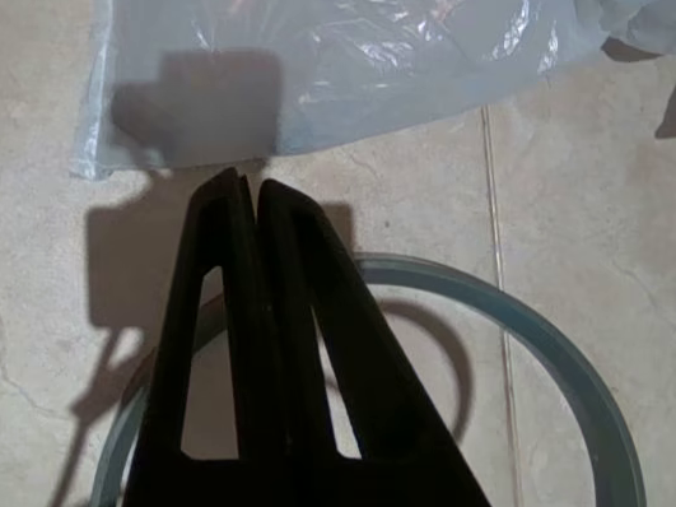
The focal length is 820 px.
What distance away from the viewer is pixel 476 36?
1.074ft

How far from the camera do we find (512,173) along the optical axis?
395 millimetres

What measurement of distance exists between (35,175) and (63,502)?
152 millimetres

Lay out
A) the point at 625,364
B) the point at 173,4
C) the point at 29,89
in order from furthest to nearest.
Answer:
the point at 625,364, the point at 29,89, the point at 173,4

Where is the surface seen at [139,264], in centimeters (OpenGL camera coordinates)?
(-9.0, -0.4, -36.8)

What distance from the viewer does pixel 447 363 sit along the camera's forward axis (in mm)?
395

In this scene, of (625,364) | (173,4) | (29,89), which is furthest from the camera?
(625,364)

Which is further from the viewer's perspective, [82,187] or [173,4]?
[82,187]

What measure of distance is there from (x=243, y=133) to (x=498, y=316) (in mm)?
147

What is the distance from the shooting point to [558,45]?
33.9cm

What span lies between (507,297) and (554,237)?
3.5 centimetres

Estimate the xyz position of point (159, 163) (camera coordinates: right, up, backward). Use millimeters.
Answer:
(-75, 39, -343)

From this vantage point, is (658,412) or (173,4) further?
(658,412)

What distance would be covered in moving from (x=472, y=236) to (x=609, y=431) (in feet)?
0.36

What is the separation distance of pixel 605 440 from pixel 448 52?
196mm

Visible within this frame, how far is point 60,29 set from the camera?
1.170ft

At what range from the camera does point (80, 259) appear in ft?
1.20

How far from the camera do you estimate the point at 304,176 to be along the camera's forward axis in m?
0.38

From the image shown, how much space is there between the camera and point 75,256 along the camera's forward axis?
36.4 centimetres

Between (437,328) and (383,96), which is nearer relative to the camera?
(383,96)

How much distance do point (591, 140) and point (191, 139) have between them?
185 mm

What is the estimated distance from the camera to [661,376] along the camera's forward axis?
0.41 metres

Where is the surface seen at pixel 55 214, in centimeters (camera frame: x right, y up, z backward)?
(-12.8, 1.8, -36.1)
